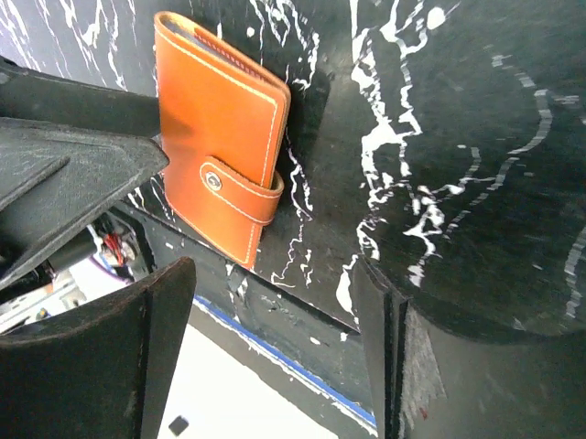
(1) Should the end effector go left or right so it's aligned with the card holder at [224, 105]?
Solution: left
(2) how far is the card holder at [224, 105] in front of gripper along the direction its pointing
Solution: 4.6 centimeters more.
